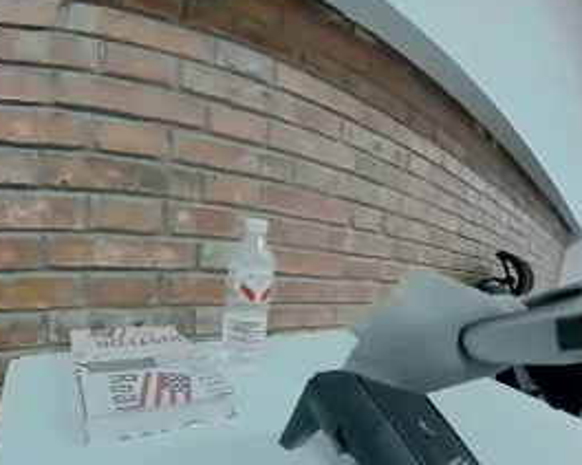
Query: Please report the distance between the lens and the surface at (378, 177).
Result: About 84.1 centimetres.
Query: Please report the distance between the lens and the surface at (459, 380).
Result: About 21.6 centimetres.
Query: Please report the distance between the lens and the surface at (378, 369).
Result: About 23.7 centimetres.
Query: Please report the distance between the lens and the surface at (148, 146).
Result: About 50.9 centimetres.
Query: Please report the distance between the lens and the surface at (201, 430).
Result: About 29.5 centimetres.
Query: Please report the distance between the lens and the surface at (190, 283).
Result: About 56.0 centimetres.
